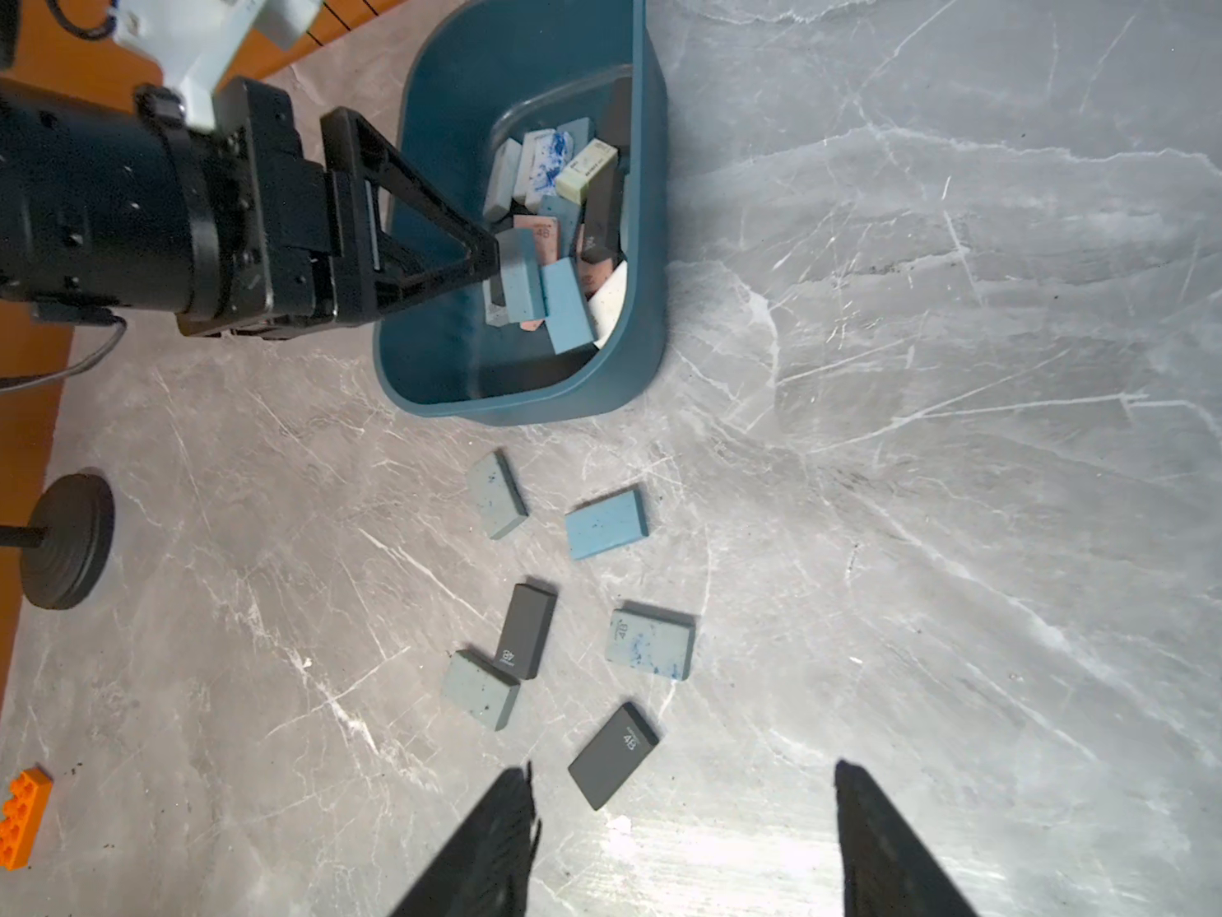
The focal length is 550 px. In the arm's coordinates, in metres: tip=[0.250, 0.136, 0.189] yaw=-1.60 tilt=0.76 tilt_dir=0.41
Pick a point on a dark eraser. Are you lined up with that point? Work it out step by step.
Dark eraser: pixel (621, 746)
Where the gripper would land if lowered vertically: (829, 681)
Gap right in the picture ≈ -0.102 m
Gap up in the picture ≈ -0.033 m
Picture right, in the arm's axes = (cos(yaw), sin(yaw)) = (cos(-1.60), sin(-1.60)) = (-0.029, -1.000)
Picture up, in the arm's axes = (-sin(yaw), cos(yaw)) = (1.000, -0.029)
Move = gap right × picture right + gap up × picture up = -0.102 × (-0.029, -1.000) + (-0.033) × (1.000, -0.029) = (-0.030, 0.103) m
New position = tip + move = (0.250, 0.136) + (-0.030, 0.103) = (0.220, 0.239) m
Distance to move = √((-0.030)² + 0.103²) = 0.107 m
Lined up (within 0.02 m)? 0.107 ≥ 0.02, so no
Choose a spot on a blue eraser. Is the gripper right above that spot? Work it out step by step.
Blue eraser: pixel (605, 526)
Where the gripper would land if lowered vertically: (829, 681)
Gap right in the picture ≈ -0.115 m
Gap up in the picture ≈ 0.071 m
Picture right, in the arm's axes = (cos(yaw), sin(yaw)) = (cos(-1.60), sin(-1.60)) = (-0.029, -1.000)
Picture up, in the arm's axes = (-sin(yaw), cos(yaw)) = (1.000, -0.029)
Move = gap right × picture right + gap up × picture up = -0.115 × (-0.029, -1.000) + 0.071 × (1.000, -0.029) = (0.074, 0.113) m
New position = tip + move = (0.250, 0.136) + (0.074, 0.113) = (0.324, 0.249) m
Distance to move = √(0.074² + 0.113²) = 0.135 m
Lined up (within 0.02 m)? 0.135 ≥ 0.02, so no
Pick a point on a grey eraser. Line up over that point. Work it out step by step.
Grey eraser: pixel (479, 687)
Where the gripper would land if lowered vertically: (829, 681)
Gap right in the picture ≈ -0.193 m
Gap up in the picture ≈ -0.012 m
Picture right, in the arm's axes = (cos(yaw), sin(yaw)) = (cos(-1.60), sin(-1.60)) = (-0.029, -1.000)
Picture up, in the arm's axes = (-sin(yaw), cos(yaw)) = (1.000, -0.029)
Move = gap right × picture right + gap up × picture up = -0.193 × (-0.029, -1.000) + (-0.012) × (1.000, -0.029) = (-0.006, 0.193) m
New position = tip + move = (0.250, 0.136) + (-0.006, 0.193) = (0.244, 0.329) m
Distance to move = √((-0.006)² + 0.193²) = 0.193 m
Lined up to begin with (within 0.02 m)? 0.193 ≥ 0.02, so no
